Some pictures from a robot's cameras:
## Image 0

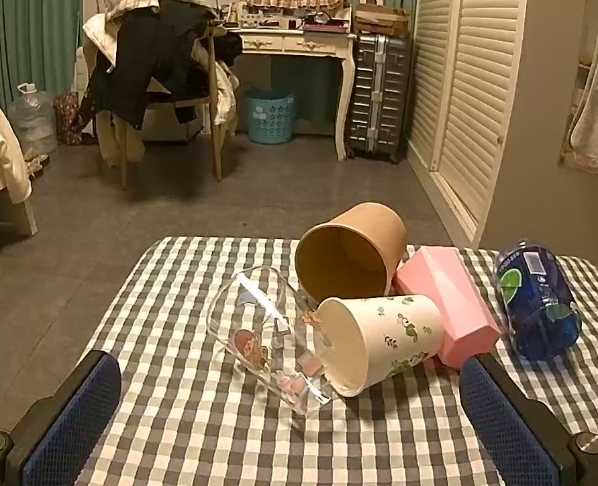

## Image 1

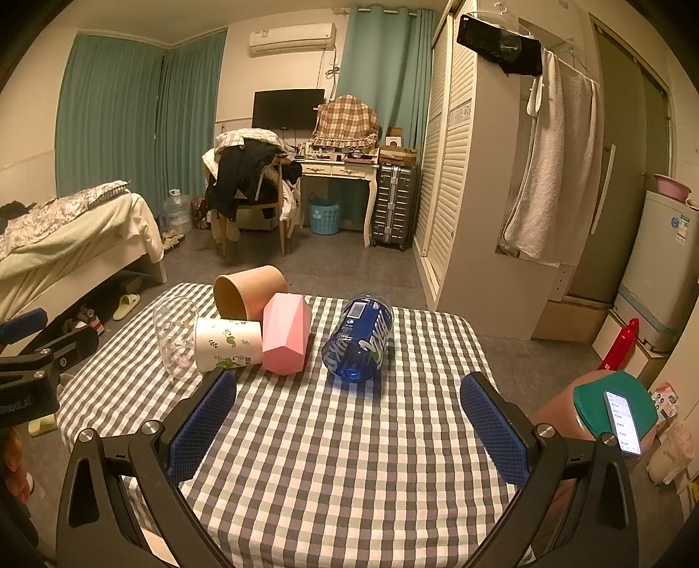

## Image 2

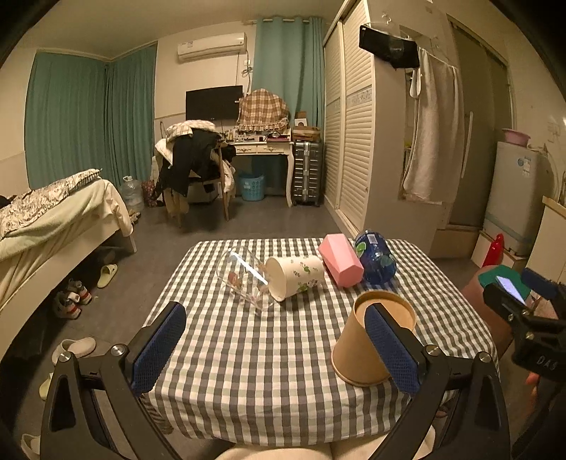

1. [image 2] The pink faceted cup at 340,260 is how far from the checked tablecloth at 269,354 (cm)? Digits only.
19.8
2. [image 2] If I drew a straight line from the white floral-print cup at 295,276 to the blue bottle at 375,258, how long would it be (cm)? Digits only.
14.7
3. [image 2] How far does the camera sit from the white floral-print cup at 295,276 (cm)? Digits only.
32.1
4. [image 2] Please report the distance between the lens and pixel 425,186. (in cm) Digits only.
105.0
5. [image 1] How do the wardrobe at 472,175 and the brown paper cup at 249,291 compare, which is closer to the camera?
brown paper cup
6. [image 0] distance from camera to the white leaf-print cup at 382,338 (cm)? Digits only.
26.4
